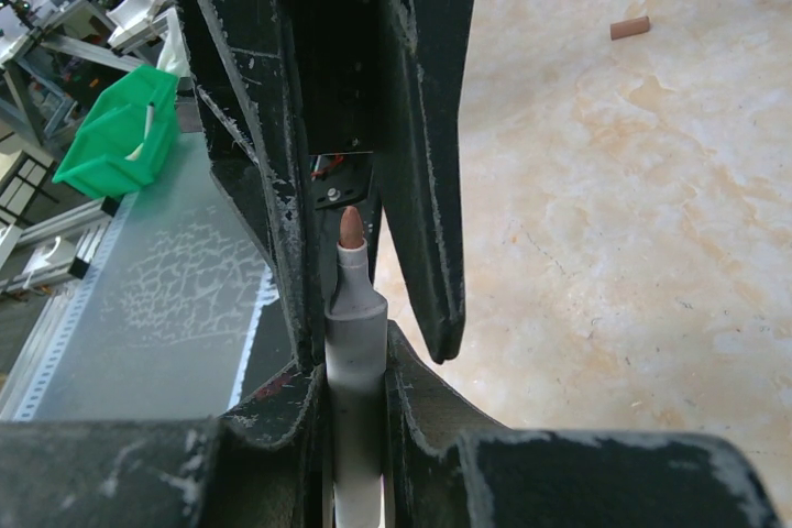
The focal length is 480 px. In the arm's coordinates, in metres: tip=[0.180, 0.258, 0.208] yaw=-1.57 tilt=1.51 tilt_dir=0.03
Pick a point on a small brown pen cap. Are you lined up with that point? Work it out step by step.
Small brown pen cap: at (628, 28)
Going straight down, the gripper lands at: (514, 469)
Gap right in the picture ≈ 0.170 m
Gap up in the picture ≈ 0.348 m
Picture right, in the arm's axes = (cos(yaw), sin(yaw)) = (cos(-1.57), sin(-1.57)) = (0.001, -1.000)
Picture up, in the arm's axes = (-sin(yaw), cos(yaw)) = (1.000, 0.001)
Move = gap right * picture right + gap up * picture up = 0.170 * (0.001, -1.000) + 0.348 * (1.000, 0.001) = (0.348, -0.170) m
Goal = tip + move = (0.180, 0.258) + (0.348, -0.170) = (0.528, 0.088) m
Length of the move = sqrt(0.348^2 + (-0.170)^2) = 0.387 m
Lined up (within 0.02 m)? 0.387 >= 0.02, so no
